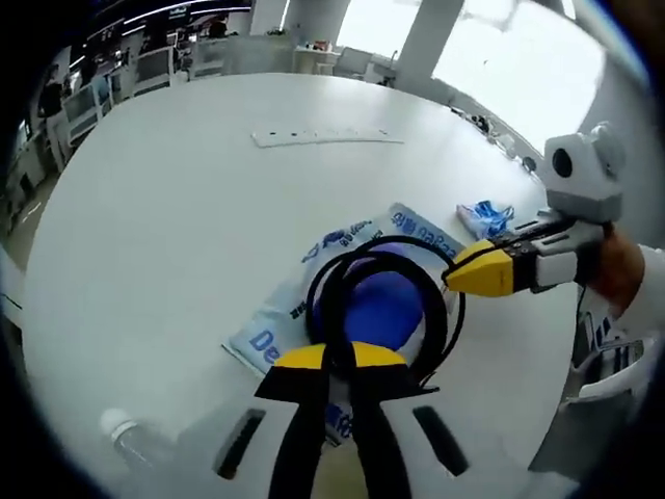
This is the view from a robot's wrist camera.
In terms of distance from the camera, does the spot at pixel (395, 211) exceed the spot at pixel (427, 83)?
no

Please determine how far apart the spot at pixel (503, 304) and the spot at pixel (224, 349) are.
roughly 11.9 inches

Estimate the real-world distance between the spot at pixel (395, 211) and the spot at pixel (408, 185).
roughly 3.7 inches

In the actual world, the spot at pixel (232, 323) is how far from the spot at pixel (285, 237)?
roughly 3.5 inches

Let me know the depth of the spot at pixel (224, 349).
roughly 4.9 inches

depth of the spot at pixel (408, 185)
roughly 11.8 inches

